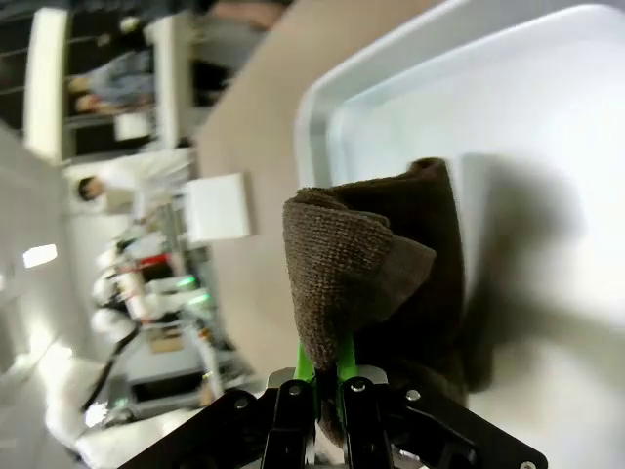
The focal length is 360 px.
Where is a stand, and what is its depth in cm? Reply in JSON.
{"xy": [217, 207], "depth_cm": 59.1}
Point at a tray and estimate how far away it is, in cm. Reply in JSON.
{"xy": [547, 98], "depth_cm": 13.4}
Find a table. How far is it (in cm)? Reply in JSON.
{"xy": [255, 137], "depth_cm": 50.7}
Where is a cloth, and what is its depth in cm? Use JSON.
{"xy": [371, 265], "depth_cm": 12.0}
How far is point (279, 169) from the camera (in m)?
0.444
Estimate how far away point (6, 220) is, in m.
2.599
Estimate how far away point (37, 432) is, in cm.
212.2
